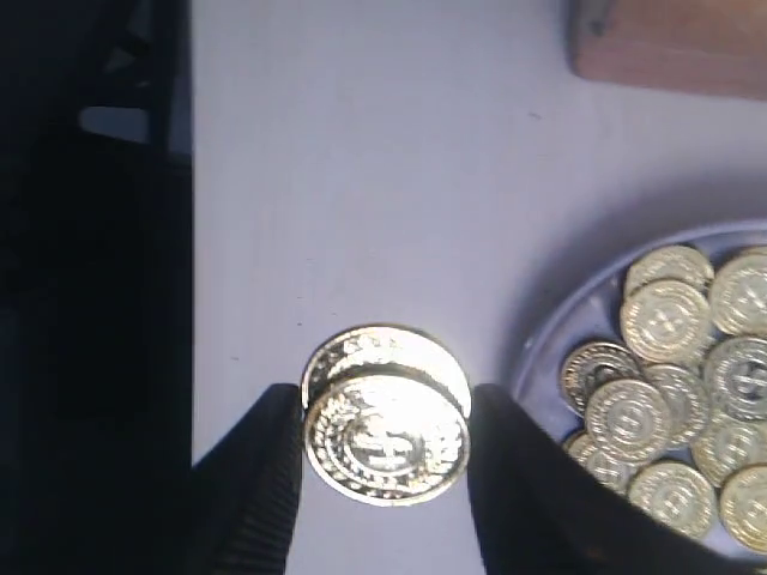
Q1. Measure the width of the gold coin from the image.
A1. About 0.032 m, judging by the image.

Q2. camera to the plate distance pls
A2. About 0.249 m.

